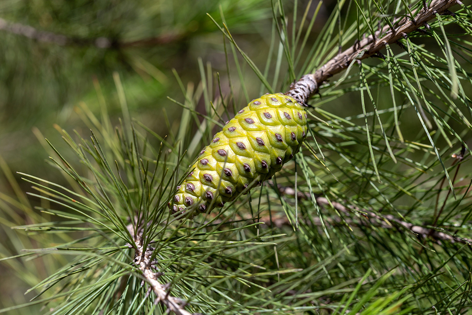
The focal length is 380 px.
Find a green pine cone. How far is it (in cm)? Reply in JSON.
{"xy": [244, 153], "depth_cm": 18.2}
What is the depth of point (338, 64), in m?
0.21
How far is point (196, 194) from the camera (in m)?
0.18
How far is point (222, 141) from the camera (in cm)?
18.8
